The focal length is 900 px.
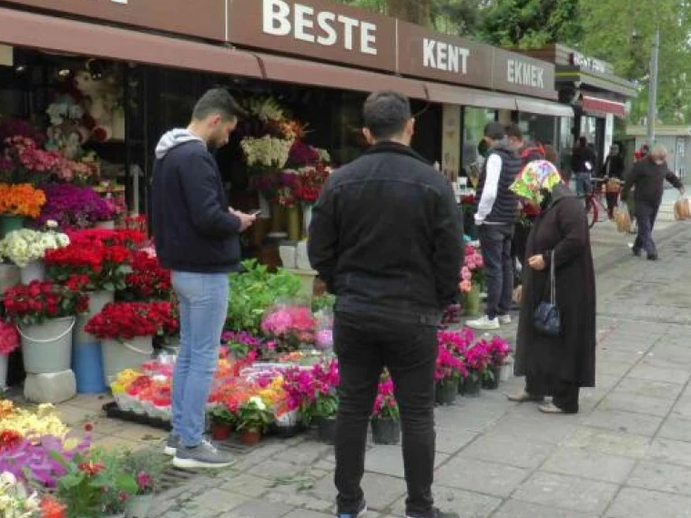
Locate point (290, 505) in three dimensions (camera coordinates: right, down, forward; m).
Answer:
(-0.26, 1.15, 4.19)

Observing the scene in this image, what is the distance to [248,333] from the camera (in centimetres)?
663

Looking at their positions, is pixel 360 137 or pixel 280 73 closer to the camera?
pixel 280 73

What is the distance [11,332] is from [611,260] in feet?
32.3

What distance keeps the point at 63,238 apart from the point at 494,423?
3.04m

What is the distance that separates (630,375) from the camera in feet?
22.3

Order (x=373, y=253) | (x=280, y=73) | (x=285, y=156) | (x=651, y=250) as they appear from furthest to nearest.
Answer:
(x=651, y=250) → (x=285, y=156) → (x=280, y=73) → (x=373, y=253)

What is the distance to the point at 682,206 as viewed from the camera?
1609cm

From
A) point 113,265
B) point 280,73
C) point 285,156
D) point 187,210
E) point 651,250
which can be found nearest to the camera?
point 187,210

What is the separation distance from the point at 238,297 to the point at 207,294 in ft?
7.82

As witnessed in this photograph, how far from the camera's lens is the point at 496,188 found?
8137 millimetres

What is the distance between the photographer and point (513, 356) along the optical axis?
7.06 meters

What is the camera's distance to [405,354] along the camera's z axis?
3.61 meters

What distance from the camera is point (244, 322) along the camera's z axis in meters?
6.61

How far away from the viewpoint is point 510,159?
8.26 meters

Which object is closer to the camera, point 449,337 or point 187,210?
point 187,210

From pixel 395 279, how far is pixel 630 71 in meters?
27.9

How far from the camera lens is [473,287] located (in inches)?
348

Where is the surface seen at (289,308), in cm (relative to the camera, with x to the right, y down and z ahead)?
(-42, 37, 670)

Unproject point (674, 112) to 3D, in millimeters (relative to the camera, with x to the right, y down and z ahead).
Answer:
(16176, -7214, 44293)

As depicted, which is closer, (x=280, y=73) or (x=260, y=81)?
(x=280, y=73)

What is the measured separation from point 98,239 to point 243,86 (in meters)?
3.39

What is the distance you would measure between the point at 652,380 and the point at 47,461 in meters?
4.66
